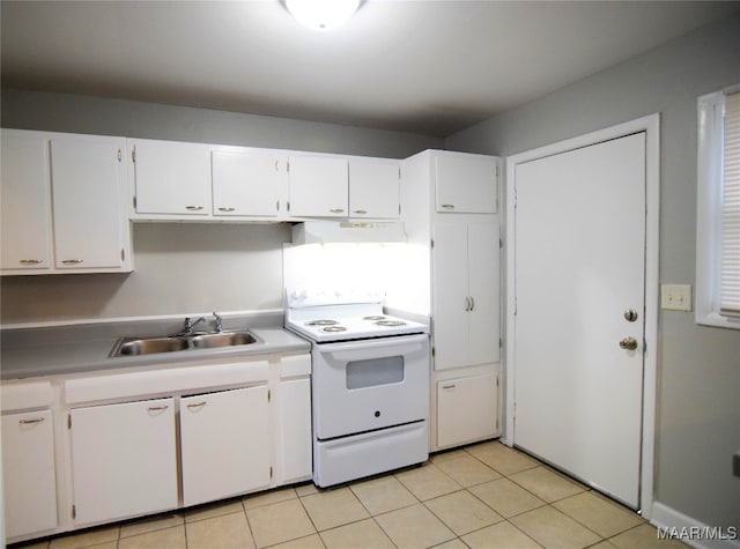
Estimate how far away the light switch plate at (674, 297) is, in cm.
217.6
